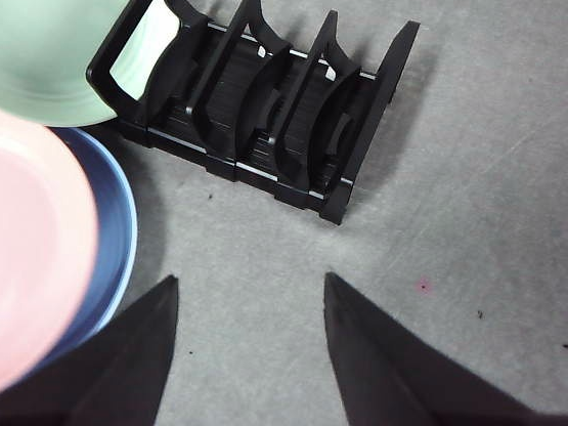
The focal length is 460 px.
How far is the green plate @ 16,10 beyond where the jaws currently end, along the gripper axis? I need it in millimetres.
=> 229mm
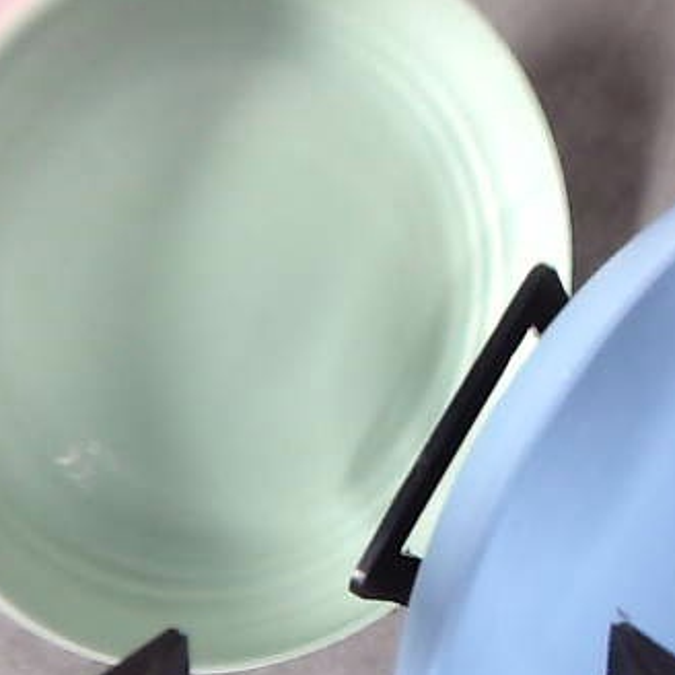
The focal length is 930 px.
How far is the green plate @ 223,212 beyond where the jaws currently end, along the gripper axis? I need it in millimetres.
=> 155mm
